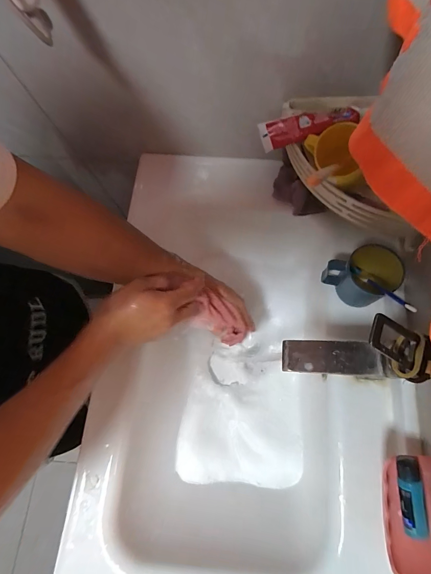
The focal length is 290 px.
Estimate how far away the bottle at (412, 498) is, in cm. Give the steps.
Edge pixels: (406, 456), (417, 540)
Physical size ~ 10.2 cm
Size in pixels = sqrt((417 - 406)**2 + (540 - 456)**2) = 85 px
Depth = focal length * physical size / size in pixels = 290 * 10.2 / 85 = 34.8 cm
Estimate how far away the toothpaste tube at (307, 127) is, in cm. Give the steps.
Edge pixels: (261, 140), (359, 111)
Physical size ~ 16.1 cm
Size in pixels = sqrt((359 - 261)**2 + (140 - 111)**2) = 102 px
Depth = focal length * physical size / size in pixels = 290 * 16.1 / 102 = 45.8 cm
